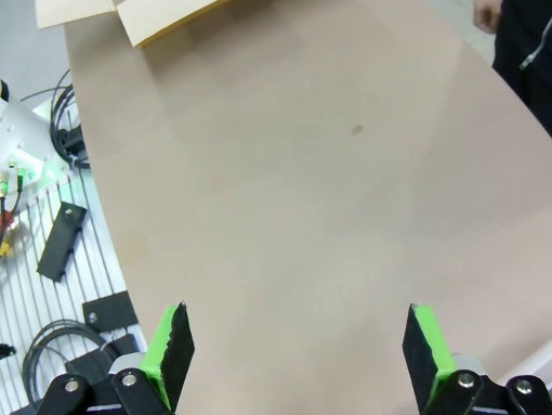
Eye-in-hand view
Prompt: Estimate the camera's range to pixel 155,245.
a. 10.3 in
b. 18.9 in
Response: b

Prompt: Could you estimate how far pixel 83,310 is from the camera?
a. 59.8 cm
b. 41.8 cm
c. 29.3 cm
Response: a

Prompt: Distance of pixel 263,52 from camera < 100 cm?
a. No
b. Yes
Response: b

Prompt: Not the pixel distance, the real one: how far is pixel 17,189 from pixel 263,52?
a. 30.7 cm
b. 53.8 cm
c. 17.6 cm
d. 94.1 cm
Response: b

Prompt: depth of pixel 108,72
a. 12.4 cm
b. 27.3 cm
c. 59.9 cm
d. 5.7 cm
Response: c

